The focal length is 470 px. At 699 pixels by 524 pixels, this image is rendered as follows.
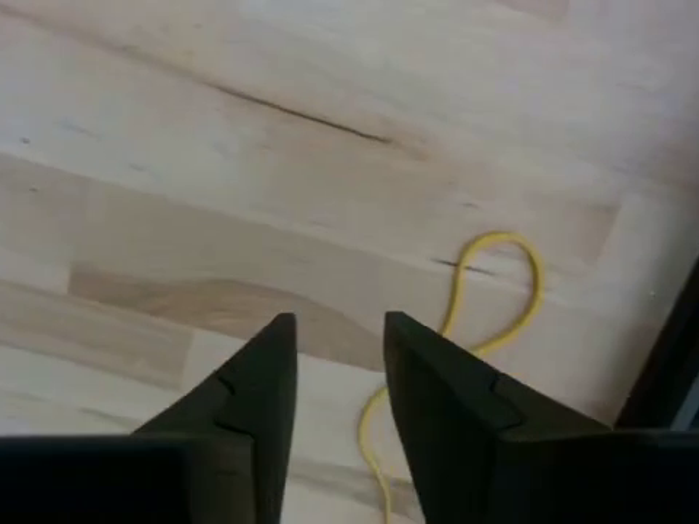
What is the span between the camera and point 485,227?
0.178m

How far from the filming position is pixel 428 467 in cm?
8.1

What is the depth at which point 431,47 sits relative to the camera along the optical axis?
0.518 feet

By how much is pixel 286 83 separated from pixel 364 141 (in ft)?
0.108

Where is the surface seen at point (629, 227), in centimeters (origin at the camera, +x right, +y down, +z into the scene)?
(10.4, -1.3, 18.5)

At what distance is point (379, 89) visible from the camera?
0.159 m

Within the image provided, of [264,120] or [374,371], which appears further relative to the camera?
[374,371]

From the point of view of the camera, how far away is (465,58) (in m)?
0.160

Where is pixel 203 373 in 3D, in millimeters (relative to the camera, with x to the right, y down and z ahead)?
(-58, 44, 181)

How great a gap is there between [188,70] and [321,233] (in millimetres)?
71

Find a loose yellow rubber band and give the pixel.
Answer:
(482,315)

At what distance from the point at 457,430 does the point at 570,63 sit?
0.476ft

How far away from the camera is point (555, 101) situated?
0.168 metres

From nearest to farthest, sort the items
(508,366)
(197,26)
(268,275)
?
(197,26)
(268,275)
(508,366)

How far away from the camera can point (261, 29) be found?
0.149 m

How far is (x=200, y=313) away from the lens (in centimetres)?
17.4

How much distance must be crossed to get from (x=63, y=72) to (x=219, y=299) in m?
0.092

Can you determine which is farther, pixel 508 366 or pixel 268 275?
pixel 508 366
